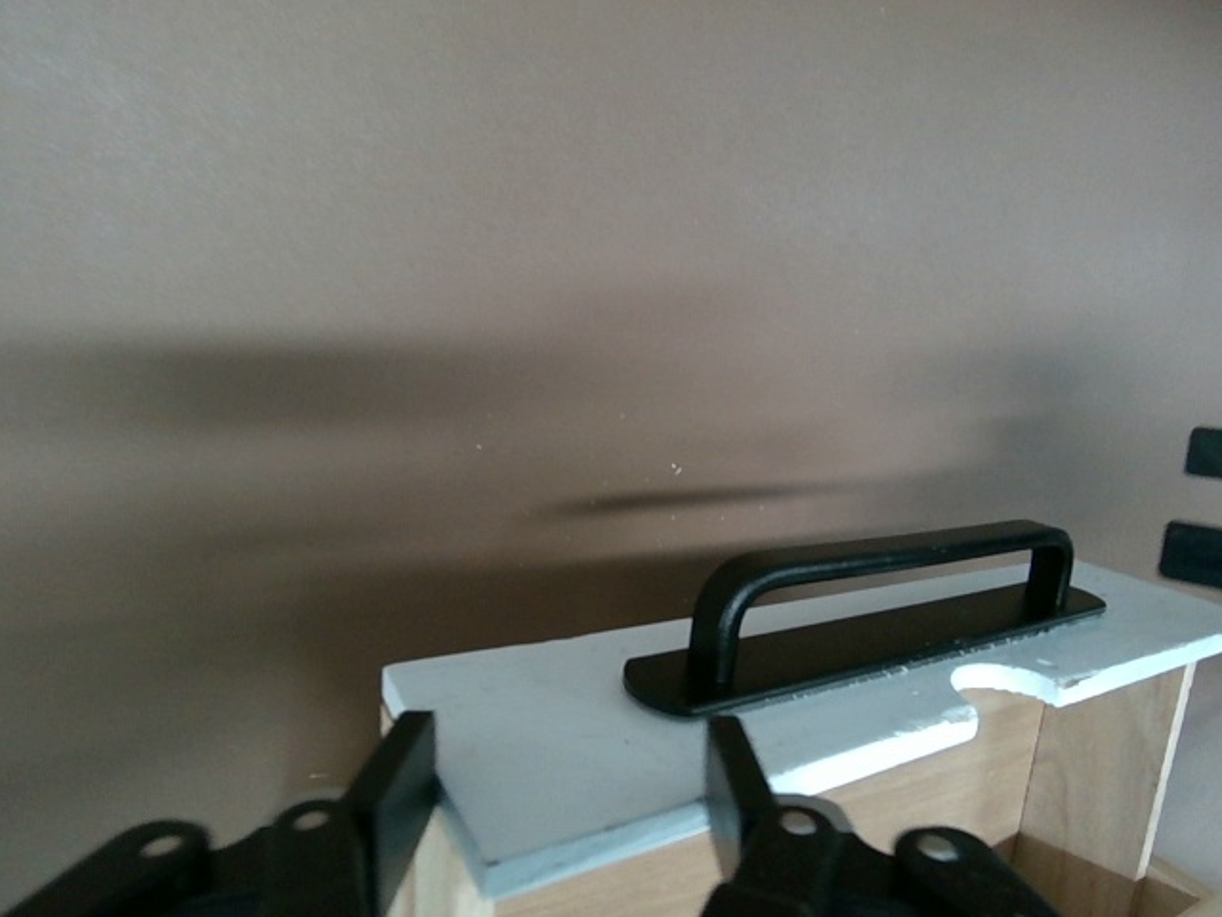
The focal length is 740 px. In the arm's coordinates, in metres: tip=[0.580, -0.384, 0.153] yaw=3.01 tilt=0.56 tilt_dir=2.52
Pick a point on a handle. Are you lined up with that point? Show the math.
Handle: pixel (879, 593)
Spot straight below the gripper: (570, 746)
Offset right in the image ≈ 0.138 m
Offset up in the image ≈ -0.018 m (measured in the arm's xy plane; from this camera angle, the point appears above the landing spot)
Image right, in the arm's axes = (cos(yaw), sin(yaw)) = (cos(3.01), sin(3.01)) = (-0.991, 0.131)
Image up, in the arm's axes = (-sin(yaw), cos(yaw)) = (-0.131, -0.991)
Move = offset right * image right + offset up * image up = 0.138 * (-0.991, 0.131) + (-0.018) * (-0.131, -0.991) = (-0.134, 0.036) m
New position = tip + move = (0.580, -0.384) + (-0.134, 0.036) = (0.446, -0.348) m
Length of the move = sqrt((-0.134)^2 + 0.036^2) = 0.139 m
Lined up (within 0.02 m)? 0.139 >= 0.02, so no
